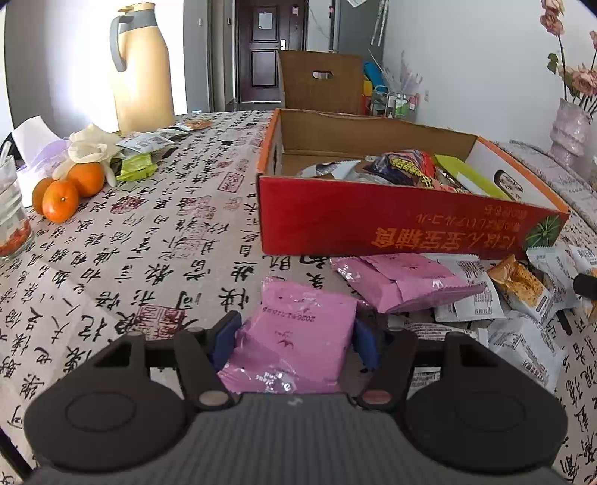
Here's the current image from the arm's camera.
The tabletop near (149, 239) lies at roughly 23.5 centimeters from the camera.
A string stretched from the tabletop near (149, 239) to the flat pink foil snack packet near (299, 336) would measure 18.4 centimeters.
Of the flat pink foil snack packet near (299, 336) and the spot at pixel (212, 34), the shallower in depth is the flat pink foil snack packet near (299, 336).
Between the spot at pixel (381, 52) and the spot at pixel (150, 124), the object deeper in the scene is the spot at pixel (381, 52).
